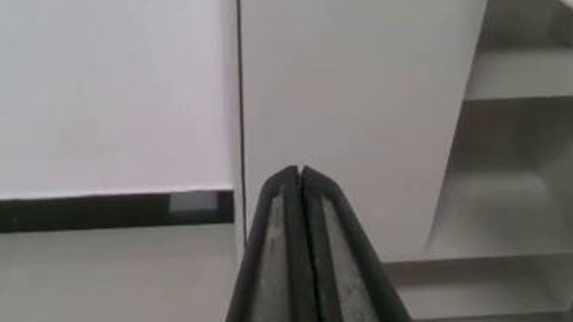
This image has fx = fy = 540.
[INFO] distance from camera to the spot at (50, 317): 73.3cm.
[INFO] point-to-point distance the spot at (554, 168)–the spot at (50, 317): 75.3cm.
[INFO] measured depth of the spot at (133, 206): 86.6cm.
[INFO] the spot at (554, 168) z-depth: 77.0cm.
